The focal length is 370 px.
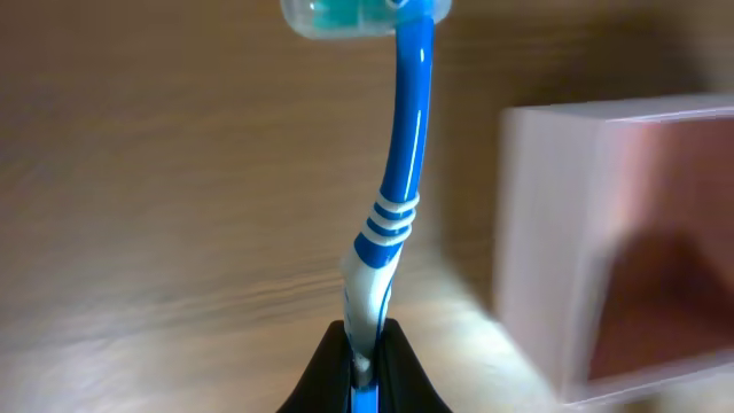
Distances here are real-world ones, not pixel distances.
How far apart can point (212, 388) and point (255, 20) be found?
267 millimetres

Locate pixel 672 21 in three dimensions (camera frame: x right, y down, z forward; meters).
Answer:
(0.228, -0.140, 0.277)

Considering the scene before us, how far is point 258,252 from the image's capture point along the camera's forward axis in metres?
0.26

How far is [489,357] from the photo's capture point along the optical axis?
0.34 m

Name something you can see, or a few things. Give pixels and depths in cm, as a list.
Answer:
- toothbrush (395, 218): 7.2 cm

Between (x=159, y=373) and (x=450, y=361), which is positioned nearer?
(x=159, y=373)

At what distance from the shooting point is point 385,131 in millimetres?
255

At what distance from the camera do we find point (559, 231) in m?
0.23

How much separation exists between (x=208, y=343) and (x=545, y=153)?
10.70 inches

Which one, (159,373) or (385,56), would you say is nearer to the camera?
(385,56)

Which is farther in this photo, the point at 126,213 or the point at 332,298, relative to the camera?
the point at 332,298

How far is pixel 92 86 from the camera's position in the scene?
0.21 metres

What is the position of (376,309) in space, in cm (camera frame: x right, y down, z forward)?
(0.2, 2.2, 8.0)

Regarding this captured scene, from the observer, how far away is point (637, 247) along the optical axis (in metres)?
0.34

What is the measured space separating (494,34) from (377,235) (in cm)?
23.1

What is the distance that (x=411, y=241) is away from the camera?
28.6 centimetres

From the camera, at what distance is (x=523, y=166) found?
0.26 meters

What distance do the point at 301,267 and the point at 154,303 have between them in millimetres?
103
